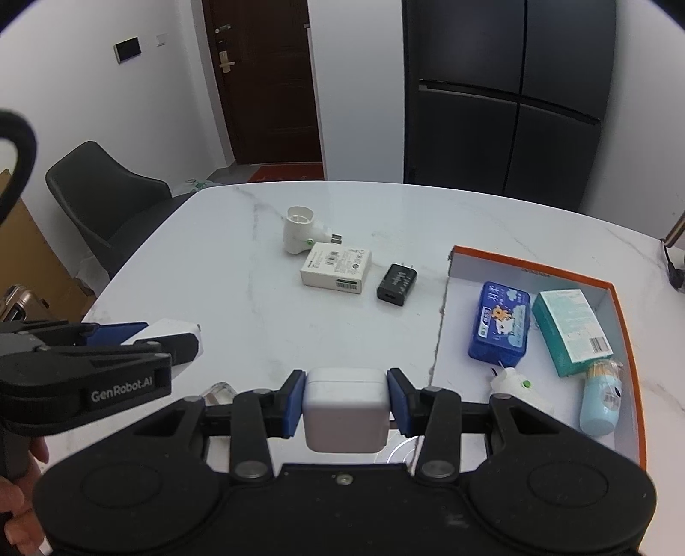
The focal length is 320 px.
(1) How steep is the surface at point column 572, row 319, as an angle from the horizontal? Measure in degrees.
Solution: 1
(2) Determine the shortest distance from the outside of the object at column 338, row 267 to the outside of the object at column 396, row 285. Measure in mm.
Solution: 18
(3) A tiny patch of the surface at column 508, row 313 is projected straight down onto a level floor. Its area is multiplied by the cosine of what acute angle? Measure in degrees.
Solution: 2
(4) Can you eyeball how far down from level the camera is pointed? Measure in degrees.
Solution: 44
